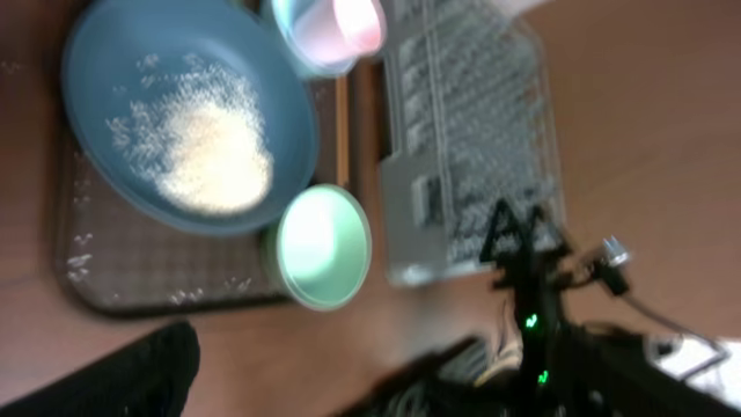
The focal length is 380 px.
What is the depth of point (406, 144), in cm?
49.7
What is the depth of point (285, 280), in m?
0.360
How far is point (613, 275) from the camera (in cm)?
37.5
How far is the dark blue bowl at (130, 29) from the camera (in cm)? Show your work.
Real span ≈ 20.3 cm
Edge pixels: (68, 117), (314, 117)
Span in pixels = 314 − 68 = 246 px
Distance from the camera = focal length × real span / span in pixels = 380 × 20.3 / 246 = 31.4 cm
